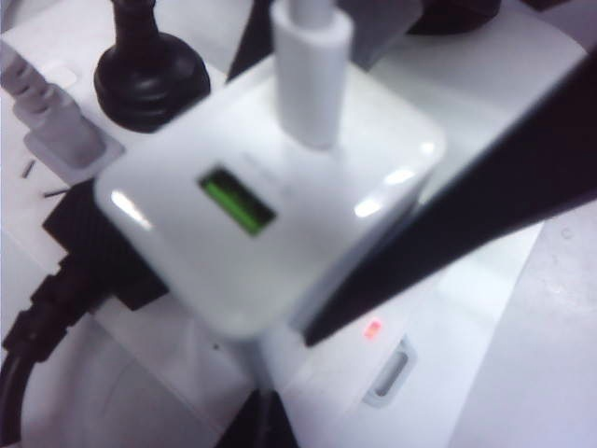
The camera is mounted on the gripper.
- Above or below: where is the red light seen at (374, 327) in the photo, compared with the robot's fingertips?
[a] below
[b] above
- [b] above
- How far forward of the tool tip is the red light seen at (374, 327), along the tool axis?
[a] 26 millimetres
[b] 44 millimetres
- [b] 44 millimetres
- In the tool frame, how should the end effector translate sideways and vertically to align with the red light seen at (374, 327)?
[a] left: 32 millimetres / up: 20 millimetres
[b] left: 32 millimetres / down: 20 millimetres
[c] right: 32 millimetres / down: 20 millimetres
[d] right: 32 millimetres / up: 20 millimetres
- [c] right: 32 millimetres / down: 20 millimetres
